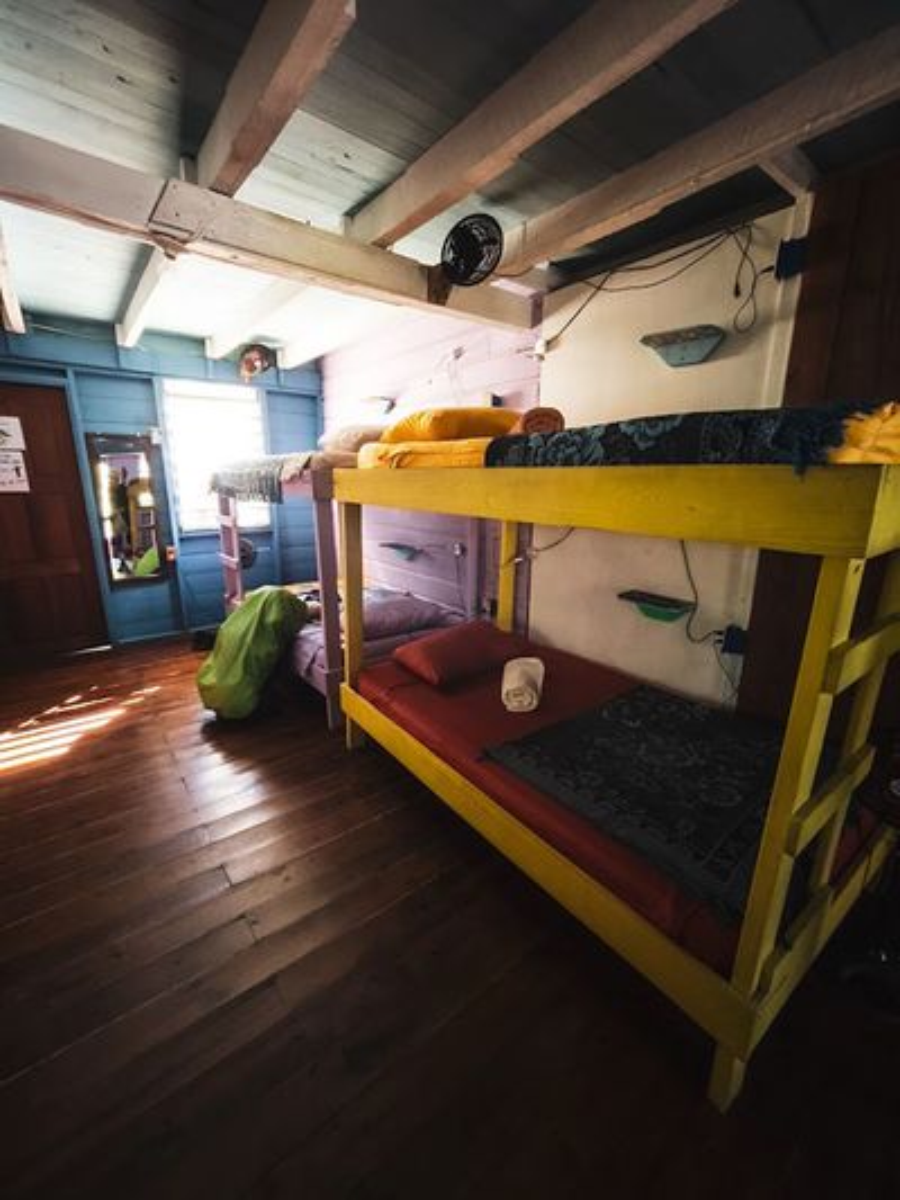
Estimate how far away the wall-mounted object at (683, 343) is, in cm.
222.1
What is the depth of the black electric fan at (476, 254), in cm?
200.6
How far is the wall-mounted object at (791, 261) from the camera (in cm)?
191.2
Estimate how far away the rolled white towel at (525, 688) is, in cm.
224.6
